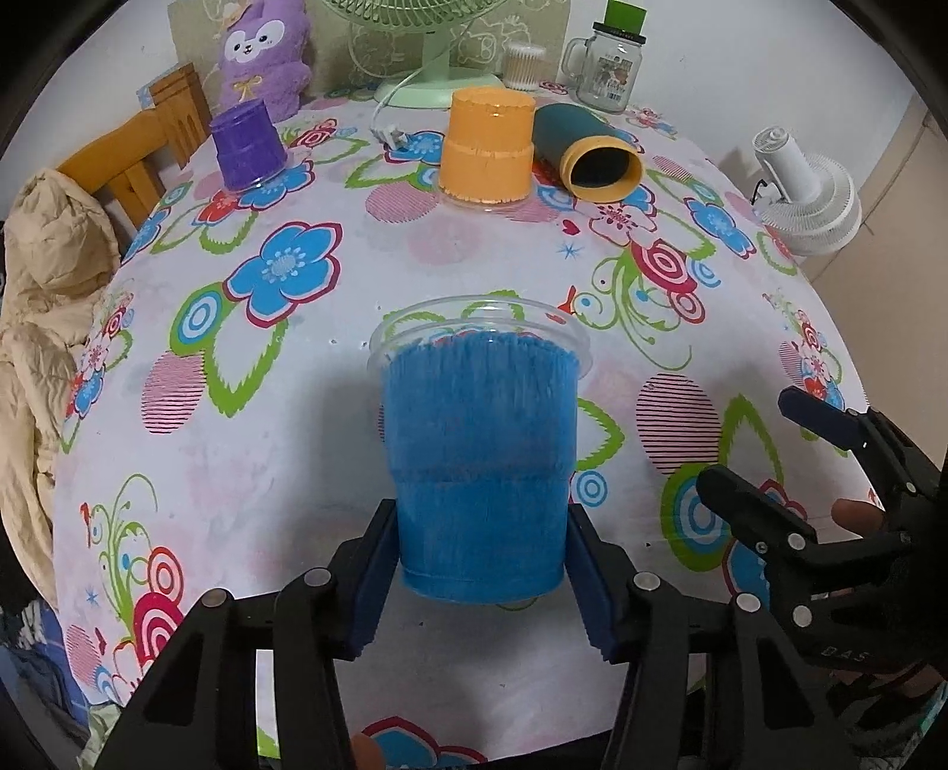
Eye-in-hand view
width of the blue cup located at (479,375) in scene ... 5.5 cm
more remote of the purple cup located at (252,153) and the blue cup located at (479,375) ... The purple cup
